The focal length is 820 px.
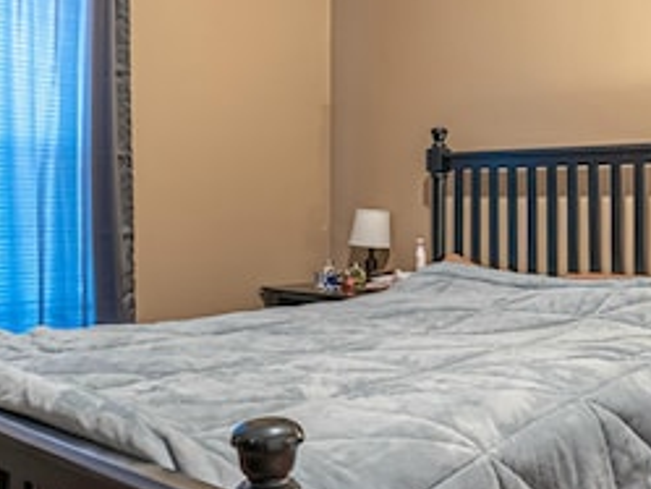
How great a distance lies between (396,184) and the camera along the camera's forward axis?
404cm

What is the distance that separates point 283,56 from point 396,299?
1.68 meters

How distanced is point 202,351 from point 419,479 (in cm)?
101

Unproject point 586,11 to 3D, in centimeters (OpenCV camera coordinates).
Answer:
(106, -95, 323)

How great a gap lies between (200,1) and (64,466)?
2.98 m

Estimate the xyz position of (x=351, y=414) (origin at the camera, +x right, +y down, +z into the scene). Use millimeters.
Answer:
(48, 280, 1361)

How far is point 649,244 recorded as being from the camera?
295cm

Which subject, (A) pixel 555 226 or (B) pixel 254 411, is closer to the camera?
(B) pixel 254 411

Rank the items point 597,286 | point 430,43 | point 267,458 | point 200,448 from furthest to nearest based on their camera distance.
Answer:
point 430,43
point 597,286
point 200,448
point 267,458

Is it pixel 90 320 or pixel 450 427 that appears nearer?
pixel 450 427

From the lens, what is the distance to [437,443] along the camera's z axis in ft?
4.05

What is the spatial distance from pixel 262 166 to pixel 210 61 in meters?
0.52

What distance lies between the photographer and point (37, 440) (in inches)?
50.4

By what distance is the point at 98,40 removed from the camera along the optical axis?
11.4 feet

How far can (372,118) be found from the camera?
416 centimetres

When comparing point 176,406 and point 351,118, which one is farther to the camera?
point 351,118

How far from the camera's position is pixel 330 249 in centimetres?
438

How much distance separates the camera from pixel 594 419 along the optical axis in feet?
4.88

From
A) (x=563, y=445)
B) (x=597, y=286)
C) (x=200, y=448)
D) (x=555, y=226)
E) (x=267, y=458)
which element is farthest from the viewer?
(x=555, y=226)

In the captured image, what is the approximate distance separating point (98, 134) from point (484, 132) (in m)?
1.56

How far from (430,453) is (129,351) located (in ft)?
3.47

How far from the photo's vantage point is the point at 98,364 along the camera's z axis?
192cm

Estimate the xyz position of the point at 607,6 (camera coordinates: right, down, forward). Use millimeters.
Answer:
(1124, -955, 3160)
